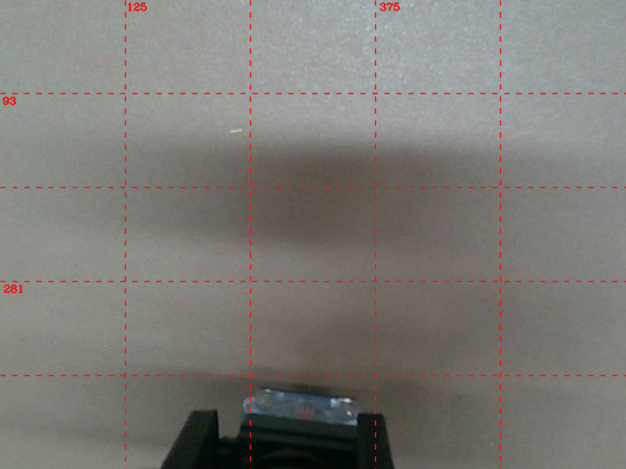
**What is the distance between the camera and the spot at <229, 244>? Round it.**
19 cm

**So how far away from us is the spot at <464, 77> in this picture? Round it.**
17 cm

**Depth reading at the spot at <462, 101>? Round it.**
18 cm

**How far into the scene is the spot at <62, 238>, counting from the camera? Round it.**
20 cm

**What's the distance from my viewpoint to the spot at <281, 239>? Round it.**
19 cm

